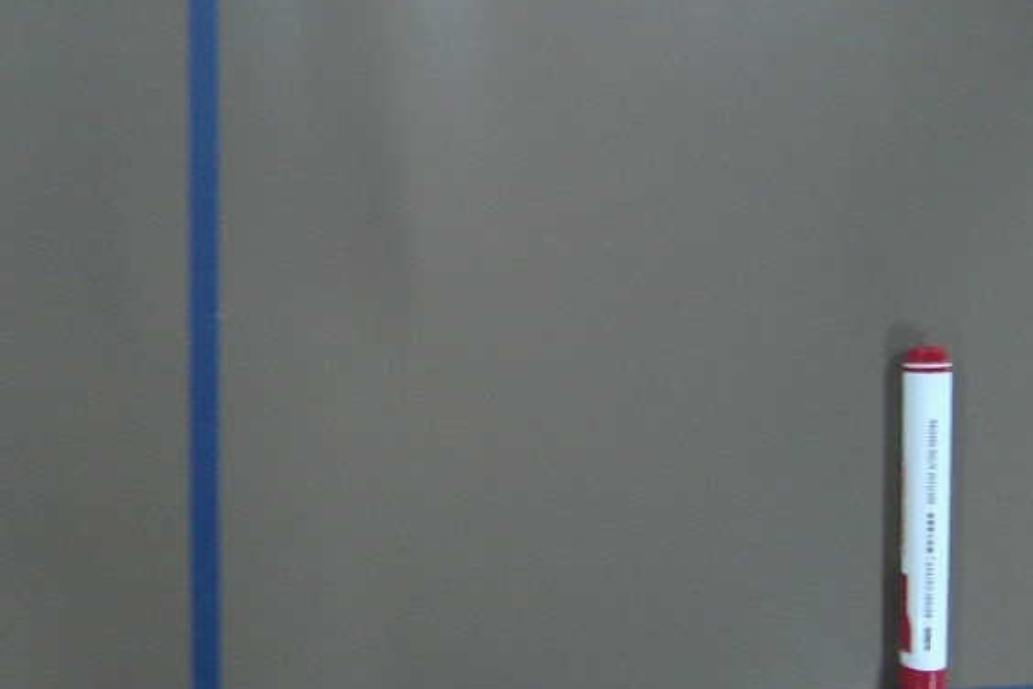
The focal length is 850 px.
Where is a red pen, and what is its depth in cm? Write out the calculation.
Pixel: (929, 363)
Opposite edges: (902, 551), (948, 551)
Size in pixels = 948 - 902 = 46 px
True size ≈ 1.5 cm
Distance = focal length × true size / size in pixels = 850 × 1.5 / 46 = 27.7 cm
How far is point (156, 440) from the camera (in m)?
0.29
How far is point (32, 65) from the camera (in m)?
0.28
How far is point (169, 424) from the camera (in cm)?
29.2
